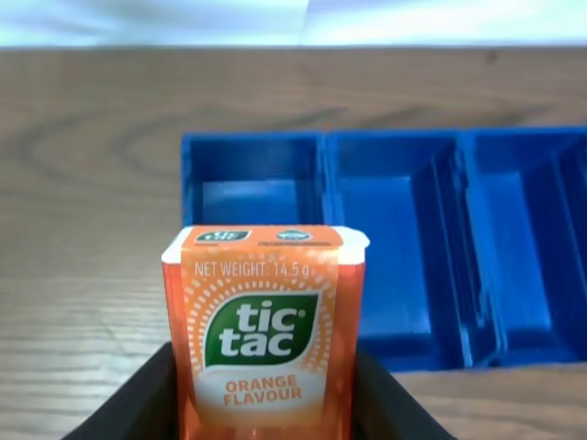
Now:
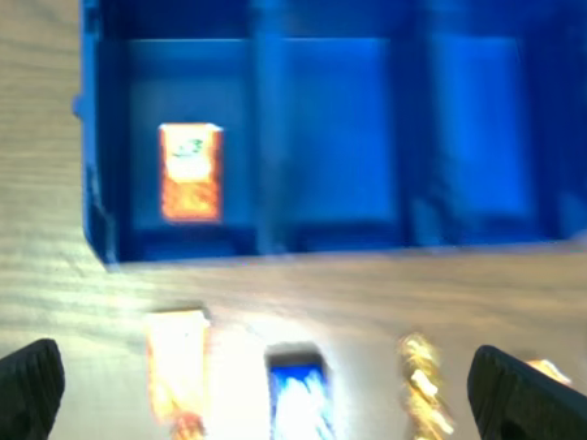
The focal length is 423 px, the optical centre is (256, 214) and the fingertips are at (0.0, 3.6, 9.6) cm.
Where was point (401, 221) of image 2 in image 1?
[439, 340]
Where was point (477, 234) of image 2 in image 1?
[515, 353]
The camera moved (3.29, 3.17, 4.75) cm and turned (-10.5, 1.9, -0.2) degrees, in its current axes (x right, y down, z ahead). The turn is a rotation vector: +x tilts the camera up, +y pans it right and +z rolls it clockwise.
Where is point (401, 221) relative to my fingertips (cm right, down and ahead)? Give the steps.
Same point in image 1: (439, 340)
Lens distortion: small
Without the rotation = (439, 340) rotated by (10.5, -1.9, 0.2) degrees = (416, 259)
Disparity in y = 259 - 221 = 38 px
Pixels from centre = 259 - 214 = 45 px
Depth = (focal length * move down - pixels from centre * move ahead) / disparity = (423 * 3.17 - 45 * 4.75) / 38 = (1340.91 - 213.75) / 38 = 1127.16 / 38 = 29.7 cm
Right of the camera = (x - centre x) * depth / focal length = (401 - 256) * 29.7 / 423 = 10.2 cm
Down from the camera = (y - centre y) * depth / focal length = (221 - 214) * 29.7 / 423 = 0.5 cm
From the fingertips = (right, down, depth) - fingertips = (10.2, 0.5, 29.7) - (0.0, 3.6, 9.6) = (10.2, -3.1, 20.1) cm
Between the fingers? no
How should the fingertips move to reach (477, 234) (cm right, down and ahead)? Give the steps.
Same point in image 1: (515, 353)
Lens distortion: small
Without the rotation = (515, 353) rotated by (10.5, -1.9, 0.2) degrees = (486, 270)
Disparity in y = 270 - 234 = 36 px
Pixels from centre = 270 - 214 = 56 px
Depth = (focal length * move down - pixels from centre * move ahead) / disparity = (423 * 3.17 - 56 * 4.75) / 36 = (1340.91 - 266) / 36 = 1074.91 / 36 = 29.9 cm
Right of the camera = (x - centre x) * depth / focal length = (477 - 256) * 29.9 / 423 = 15.6 cm
Down from the camera = (y - centre y) * depth / focal length = (234 - 214) * 29.9 / 423 = 1.4 cm
From the fingertips = (right, down, depth) - fingertips = (15.6, 1.4, 29.9) - (0.0, 3.6, 9.6) = (15.6, -2.2, 20.3) cm
Between the fingers? no
